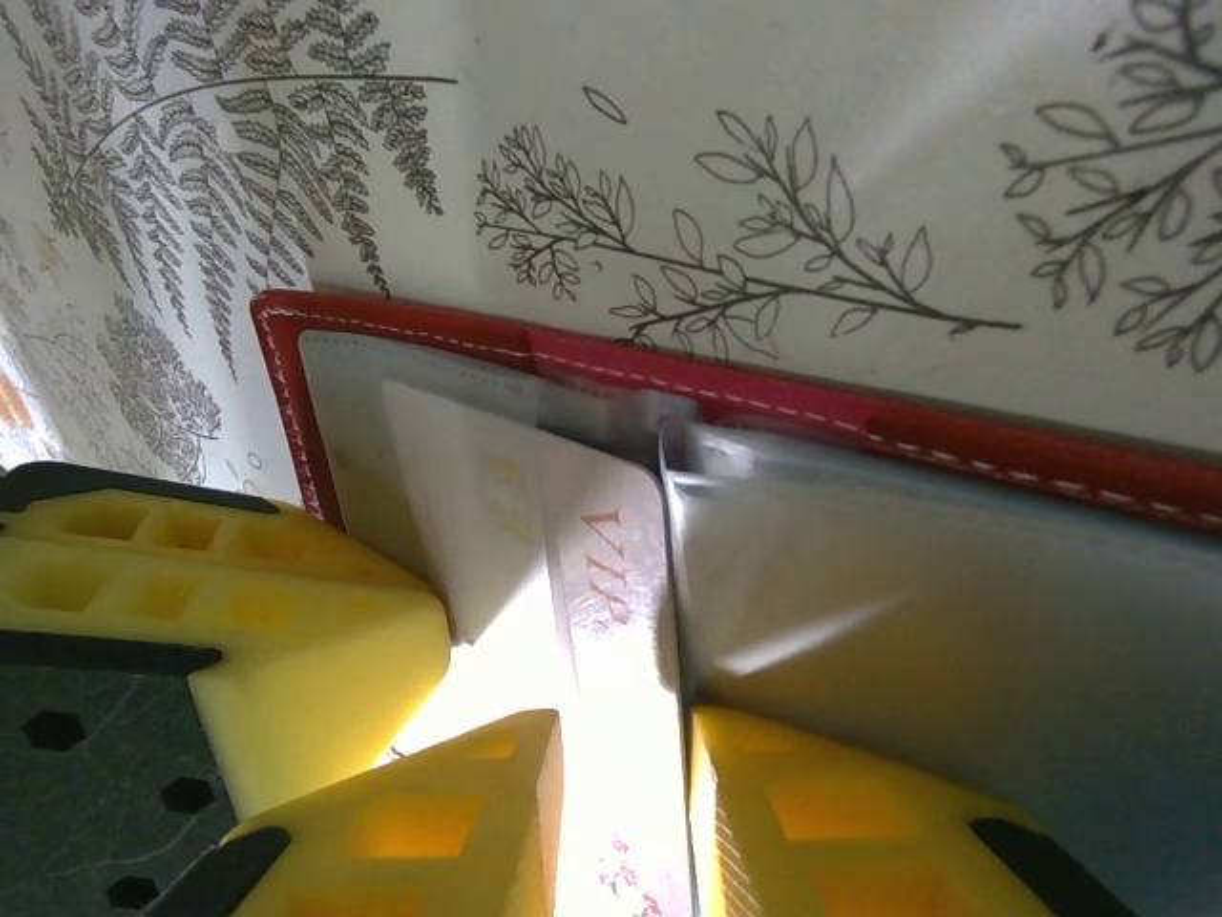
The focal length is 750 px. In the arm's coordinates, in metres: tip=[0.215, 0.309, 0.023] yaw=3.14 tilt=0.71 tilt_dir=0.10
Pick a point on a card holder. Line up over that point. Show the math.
Card holder: pixel (802, 392)
Spot straight below the gripper: (650, 718)
Gap right in the image ≈ 0.013 m
Gap up in the image ≈ 0.047 m
Image right, in the arm's axes = (cos(yaw), sin(yaw)) = (cos(3.14), sin(3.14)) = (-1.000, 0.002)
Image up, in the arm's axes = (-sin(yaw), cos(yaw)) = (-0.002, -1.000)
Move = gap right * image right + gap up * image up = 0.013 * (-1.000, 0.002) + 0.047 * (-0.002, -1.000) = (-0.013, -0.047) m
New position = tip + move = (0.215, 0.309) + (-0.013, -0.047) = (0.202, 0.262) m
Length of the move = sqrt((-0.013)^2 + (-0.047)^2) = 0.049 m
Lined up already (within 0.02 m)? 0.049 >= 0.02, so no
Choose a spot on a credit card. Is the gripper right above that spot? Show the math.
Credit card: pixel (602, 554)
Spot straight below the gripper: (650, 718)
Gap right in the image ≈ -0.008 m
Gap up in the image ≈ 0.022 m
Image right, in the arm's axes = (cos(yaw), sin(yaw)) = (cos(3.14), sin(3.14)) = (-1.000, 0.002)
Image up, in the arm's axes = (-sin(yaw), cos(yaw)) = (-0.002, -1.000)
Move = gap right * image right + gap up * image up = -0.008 * (-1.000, 0.002) + 0.022 * (-0.002, -1.000) = (0.008, -0.022) m
New position = tip + move = (0.215, 0.309) + (0.008, -0.022) = (0.223, 0.287) m
Length of the move = sqrt(0.008^2 + (-0.022)^2) = 0.023 m
Lined up (within 0.02 m)? 0.023 >= 0.02, so no
